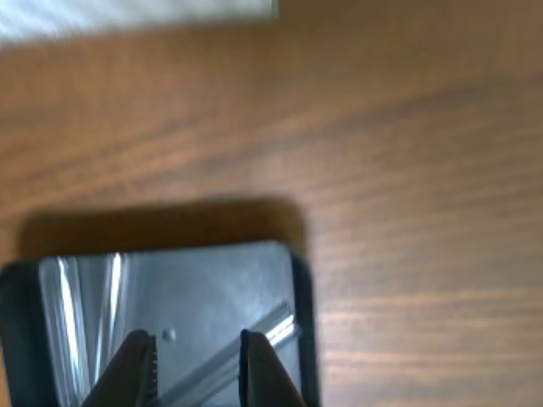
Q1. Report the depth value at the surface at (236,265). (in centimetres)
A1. Roughly 31.5 centimetres.

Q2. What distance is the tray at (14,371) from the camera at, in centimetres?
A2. The camera is 28.6 centimetres from the tray at (14,371).

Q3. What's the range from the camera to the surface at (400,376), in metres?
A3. I'd say 0.326 metres.

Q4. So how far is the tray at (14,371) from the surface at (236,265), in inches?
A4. Close to 5.8 inches.

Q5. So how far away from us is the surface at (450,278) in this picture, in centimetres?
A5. 31.8 centimetres or so.

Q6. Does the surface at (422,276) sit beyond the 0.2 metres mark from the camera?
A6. Yes.

